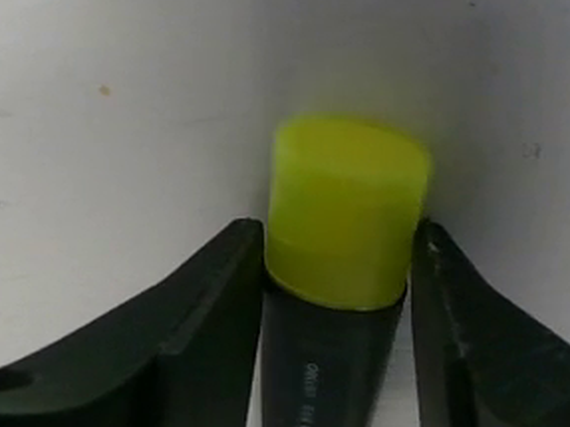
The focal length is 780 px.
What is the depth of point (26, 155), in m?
0.154
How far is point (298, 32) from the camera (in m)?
0.126
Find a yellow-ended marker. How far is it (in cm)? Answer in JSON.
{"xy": [350, 177], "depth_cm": 12.6}
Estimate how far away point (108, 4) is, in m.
0.129
